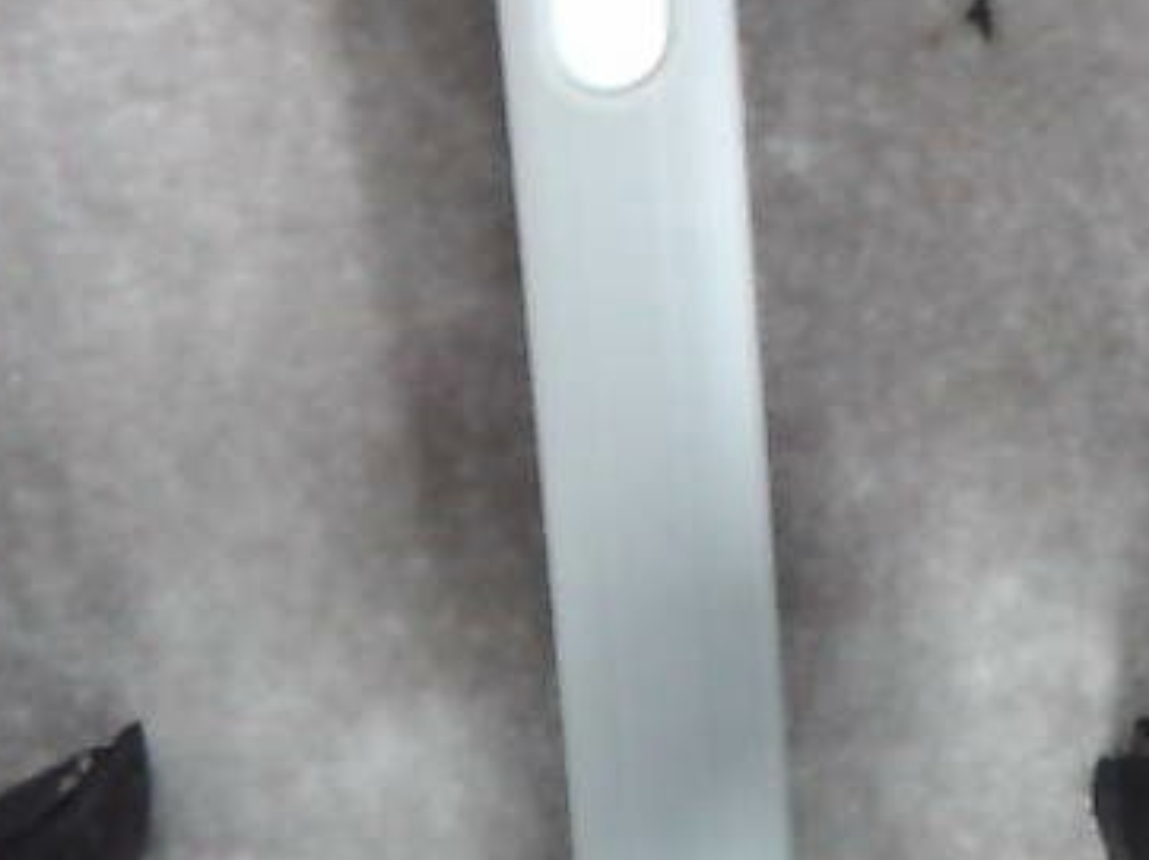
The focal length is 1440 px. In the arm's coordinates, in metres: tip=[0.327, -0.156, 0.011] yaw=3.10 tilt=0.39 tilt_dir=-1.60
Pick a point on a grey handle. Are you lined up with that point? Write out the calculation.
Grey handle: at (649, 515)
Where the gripper would land: (639, 775)
Gap right in the picture ≈ 0.002 m
Gap up in the picture ≈ 0.023 m
Picture right, in the arm's axes = (cos(yaw), sin(yaw)) = (cos(3.10), sin(3.10)) = (-0.999, 0.042)
Picture up, in the arm's axes = (-sin(yaw), cos(yaw)) = (-0.042, -0.999)
Move = gap right * picture right + gap up * picture up = 0.002 * (-0.999, 0.042) + 0.023 * (-0.042, -0.999) = (-0.003, -0.023) m
Goal = tip + move = (0.327, -0.156) + (-0.003, -0.023) = (0.324, -0.179) m
Distance to move = sqrt((-0.003)^2 + (-0.023)^2) = 0.023 m
Lined up (within 0.02 m)? 0.023 >= 0.02, so no
